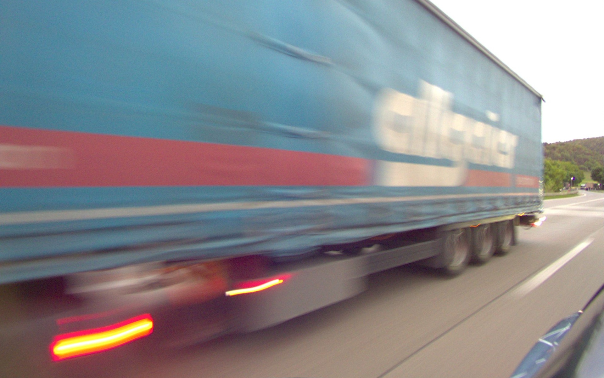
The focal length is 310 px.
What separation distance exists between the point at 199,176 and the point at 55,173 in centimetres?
79

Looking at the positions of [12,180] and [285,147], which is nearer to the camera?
[12,180]

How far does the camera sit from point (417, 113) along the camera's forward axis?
4.22m

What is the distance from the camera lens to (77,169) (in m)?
1.72

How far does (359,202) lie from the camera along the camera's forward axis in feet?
10.8

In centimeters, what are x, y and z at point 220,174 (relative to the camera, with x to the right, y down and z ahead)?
(-56, -8, 227)

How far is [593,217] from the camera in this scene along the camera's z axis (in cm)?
1518

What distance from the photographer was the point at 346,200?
2997 mm

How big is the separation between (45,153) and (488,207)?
21.4ft

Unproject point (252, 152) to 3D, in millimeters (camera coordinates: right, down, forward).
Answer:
(-356, -245, 2445)

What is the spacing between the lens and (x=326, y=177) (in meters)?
2.98

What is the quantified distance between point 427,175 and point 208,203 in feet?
10.9

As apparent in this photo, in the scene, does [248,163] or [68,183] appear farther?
[248,163]

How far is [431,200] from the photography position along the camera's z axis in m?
4.43

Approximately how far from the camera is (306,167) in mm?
2796

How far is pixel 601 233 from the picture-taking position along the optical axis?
9.97 metres

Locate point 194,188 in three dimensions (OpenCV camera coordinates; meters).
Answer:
(-0.71, 0.02, 2.14)

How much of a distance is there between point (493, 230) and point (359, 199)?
15.1ft

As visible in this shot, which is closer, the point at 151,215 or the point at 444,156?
the point at 151,215

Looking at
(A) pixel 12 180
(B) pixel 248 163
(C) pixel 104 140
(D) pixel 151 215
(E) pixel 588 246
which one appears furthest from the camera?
(E) pixel 588 246

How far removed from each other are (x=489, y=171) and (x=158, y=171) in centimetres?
614

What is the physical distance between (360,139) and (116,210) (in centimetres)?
232

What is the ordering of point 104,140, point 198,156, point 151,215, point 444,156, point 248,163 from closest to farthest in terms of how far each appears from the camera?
point 104,140, point 151,215, point 198,156, point 248,163, point 444,156
